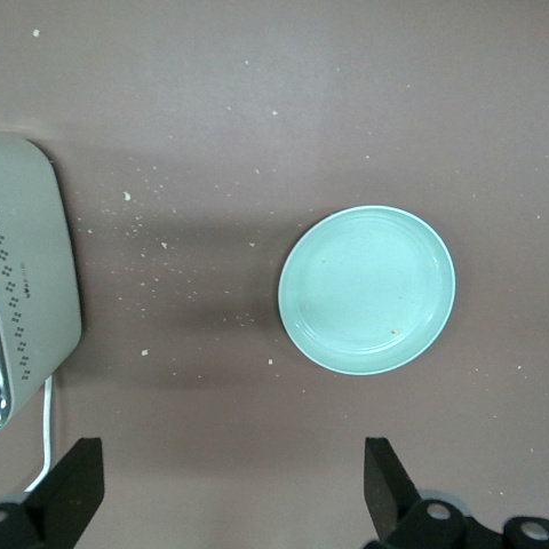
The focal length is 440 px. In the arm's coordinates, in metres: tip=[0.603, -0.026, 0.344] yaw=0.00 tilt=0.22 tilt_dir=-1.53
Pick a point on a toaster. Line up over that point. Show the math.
Toaster: pixel (7, 287)
Going straight down, the gripper lands at: (250, 241)
Offset right in the image ≈ -0.191 m
Offset up in the image ≈ 0.001 m
Image right, in the arm's axes = (cos(yaw), sin(yaw)) = (cos(0.00), sin(0.00)) = (1.000, 0.000)
Image up, in the arm's axes = (-sin(yaw), cos(yaw)) = (0.000, 1.000)
Move = offset right × image right + offset up × image up = -0.191 × (1.000, 0.000) + 0.001 × (0.000, 1.000) = (-0.191, 0.001) m
New position = tip + move = (0.603, -0.026) + (-0.191, 0.001) = (0.412, -0.025) m
Length of the move = √((-0.191)² + 0.001²) = 0.191 m
Lined up before the move (within 0.02 m)? 0.191 ≥ 0.02, so no
